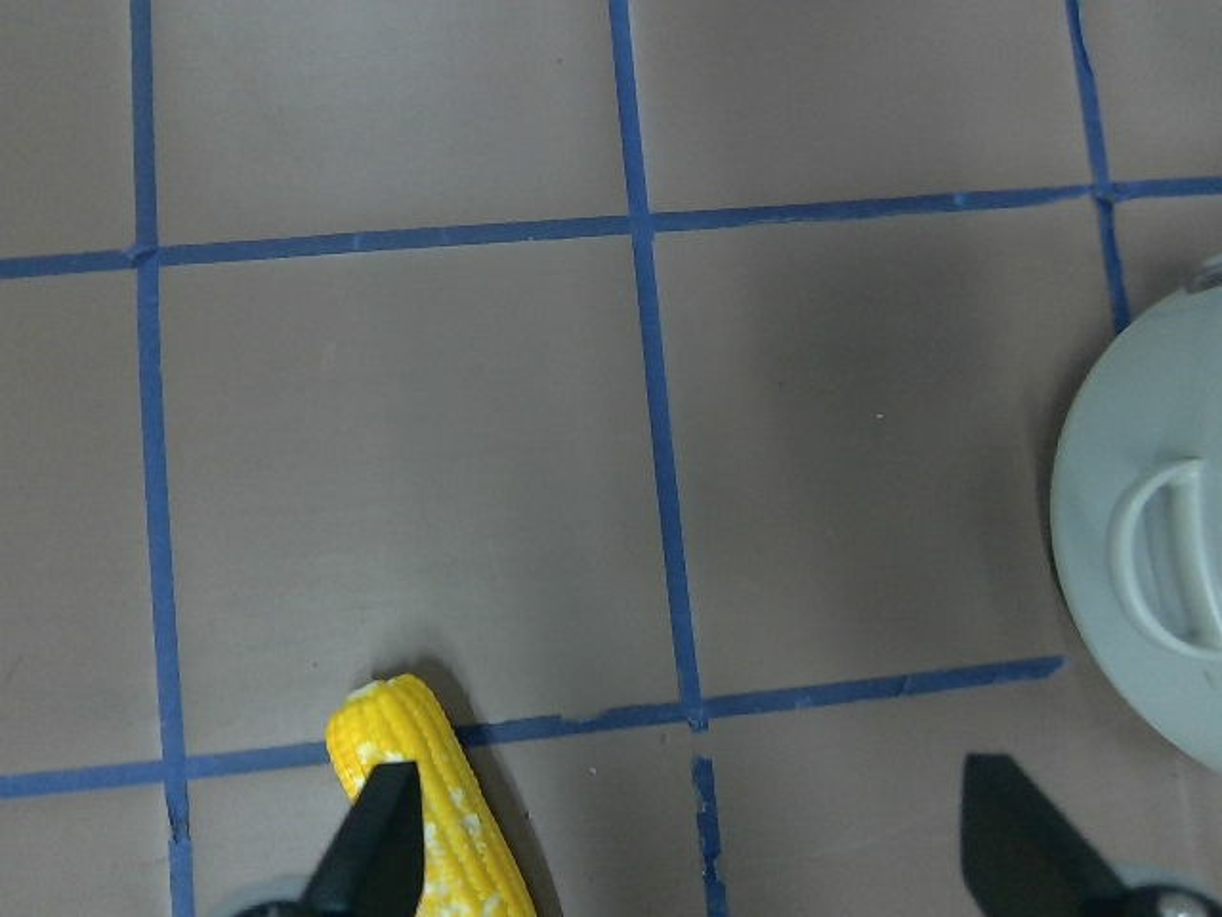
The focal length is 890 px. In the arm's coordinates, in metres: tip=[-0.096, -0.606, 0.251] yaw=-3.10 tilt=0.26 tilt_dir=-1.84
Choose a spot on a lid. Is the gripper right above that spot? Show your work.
Lid: at (1138, 457)
Spot straight below the gripper: (604, 656)
Offset right in the picture ≈ 0.213 m
Offset up in the picture ≈ 0.082 m
Picture right, in the arm's axes = (cos(yaw), sin(yaw)) = (cos(-3.10), sin(-3.10)) = (-0.999, -0.042)
Picture up, in the arm's axes = (-sin(yaw), cos(yaw)) = (0.042, -0.999)
Move = offset right × picture right + offset up × picture up = 0.213 × (-0.999, -0.042) + 0.082 × (0.042, -0.999) = (-0.209, -0.091) m
Goal = tip + move = (-0.096, -0.606) + (-0.209, -0.091) = (-0.305, -0.697) m
Distance to move = √((-0.209)² + (-0.091)²) = 0.228 m
Lined up (within 0.02 m)? 0.228 ≥ 0.02, so no
